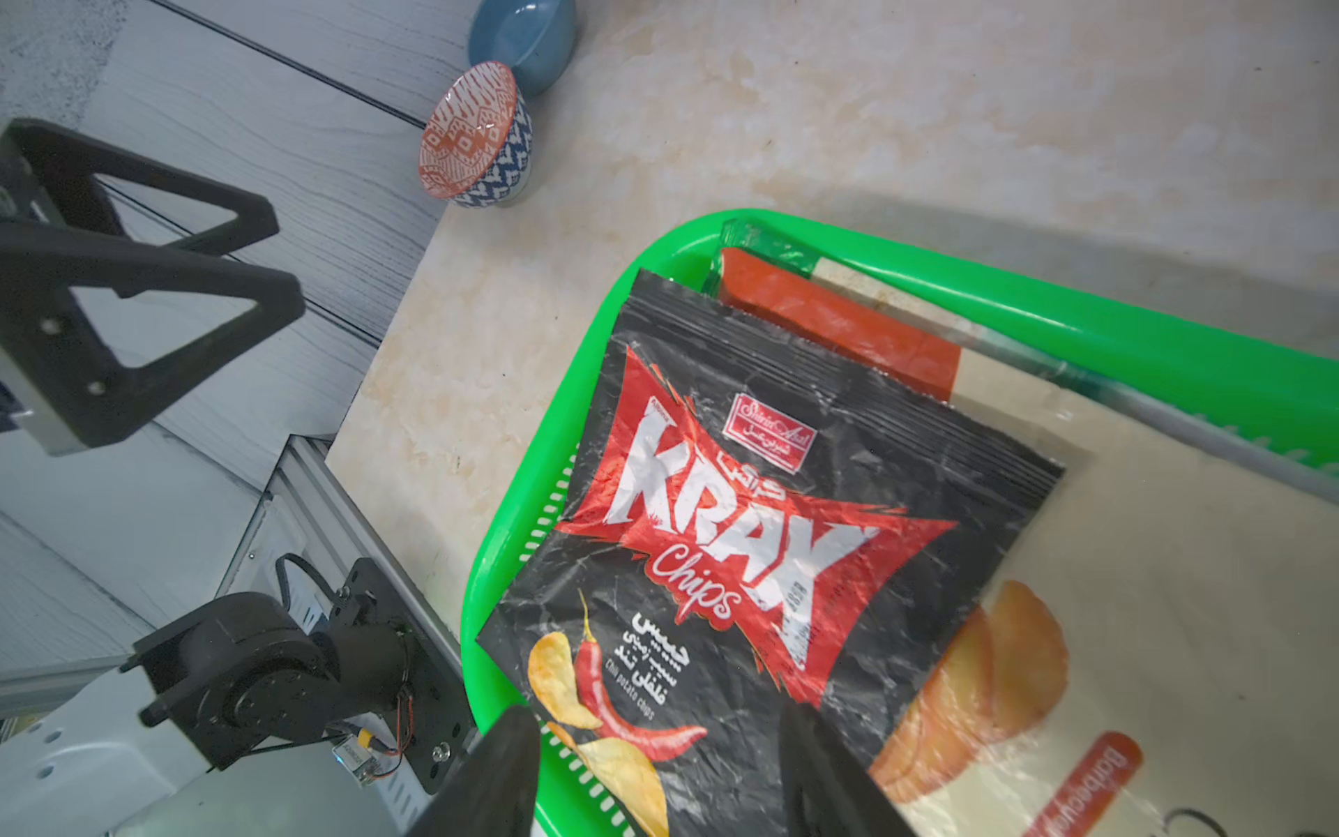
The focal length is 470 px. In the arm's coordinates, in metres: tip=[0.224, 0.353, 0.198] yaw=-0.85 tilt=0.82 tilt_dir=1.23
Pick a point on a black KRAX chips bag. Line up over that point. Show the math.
Black KRAX chips bag: pixel (774, 550)
Where the gripper would land: (775, 649)
Offset right in the picture ≈ 0.002 m
Offset up in the picture ≈ 0.033 m
Picture right, in the arm's axes = (cos(yaw), sin(yaw)) = (cos(-0.85), sin(-0.85)) = (0.660, -0.751)
Picture up, in the arm's axes = (-sin(yaw), cos(yaw)) = (0.751, 0.660)
Move = offset right · picture right + offset up · picture up = 0.002 · (0.660, -0.751) + 0.033 · (0.751, 0.660) = (0.026, 0.020) m
Target = tip + move = (0.224, 0.353) + (0.026, 0.020) = (0.250, 0.373) m
Distance to move = √(0.026² + 0.020²) = 0.033 m
Already lined up (within 0.02 m)? 0.033 ≥ 0.02, so no
